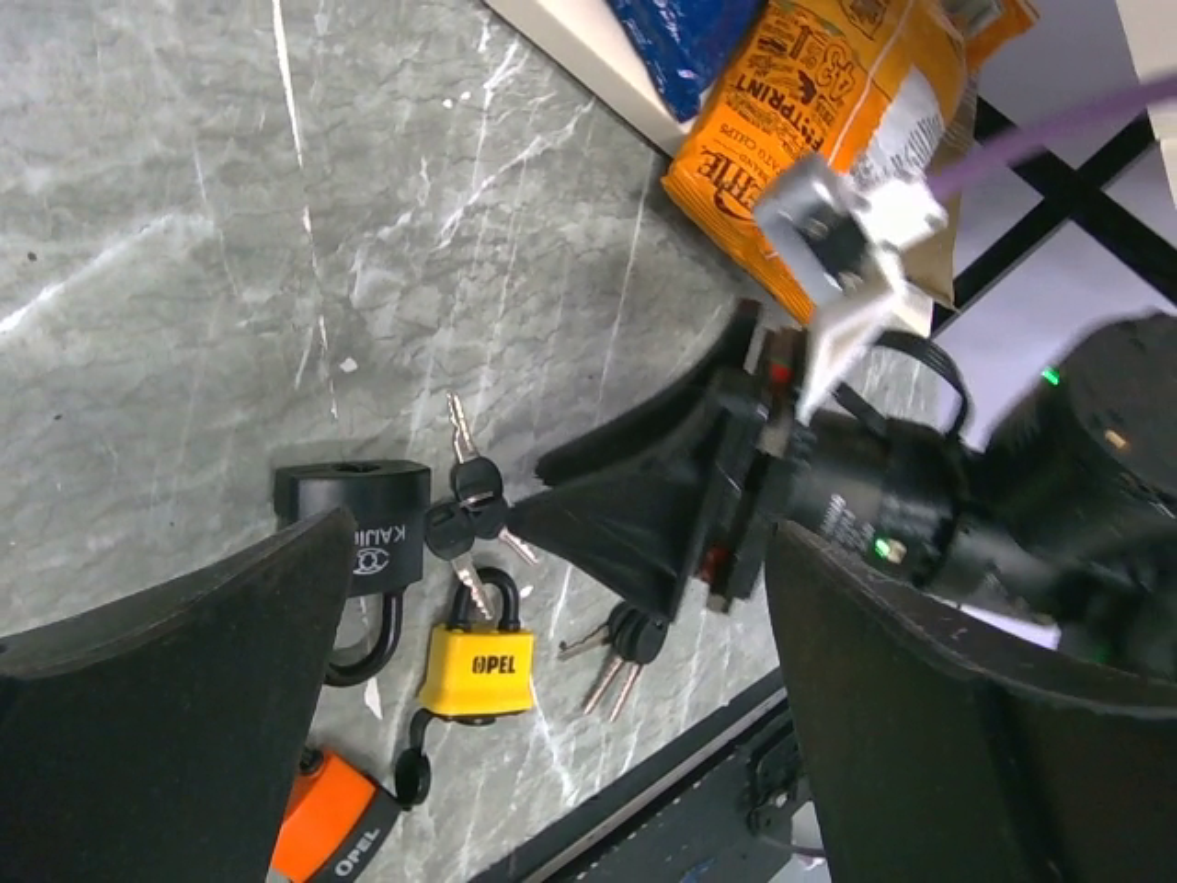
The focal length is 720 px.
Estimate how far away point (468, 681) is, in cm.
30.7
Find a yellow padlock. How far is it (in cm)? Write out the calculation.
Pixel: (480, 663)
Opposite edges: (430, 641), (532, 644)
Size in pixels = sqrt((532 - 430)^2 + (644 - 641)^2) = 102 px
Actual size: about 4.5 cm
Depth = focal length * actual size / size in pixels = 720 * 4.5 / 102 = 31.8 cm
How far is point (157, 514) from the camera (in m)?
0.244
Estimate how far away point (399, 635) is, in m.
0.297
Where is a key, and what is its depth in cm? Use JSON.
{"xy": [447, 523], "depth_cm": 31.4}
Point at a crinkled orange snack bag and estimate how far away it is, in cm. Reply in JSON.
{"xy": [848, 81], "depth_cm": 39.1}
